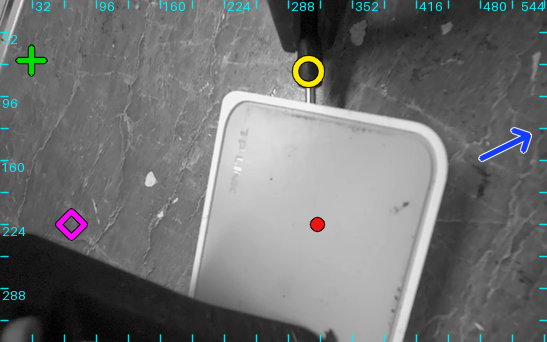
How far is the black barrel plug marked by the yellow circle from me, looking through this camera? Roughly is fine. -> I'd say 9 centimeters.
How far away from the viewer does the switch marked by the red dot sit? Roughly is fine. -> Around 8 centimeters.
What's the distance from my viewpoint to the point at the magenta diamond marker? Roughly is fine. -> Its depth is about 17 centimeters.
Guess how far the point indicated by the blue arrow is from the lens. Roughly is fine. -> It's 7 centimeters away.
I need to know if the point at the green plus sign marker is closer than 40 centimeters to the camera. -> Yes
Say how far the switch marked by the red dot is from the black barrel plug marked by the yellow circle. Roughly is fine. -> It's about 5 centimeters.
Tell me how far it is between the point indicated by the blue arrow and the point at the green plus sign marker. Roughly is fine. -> roughly 26 centimeters
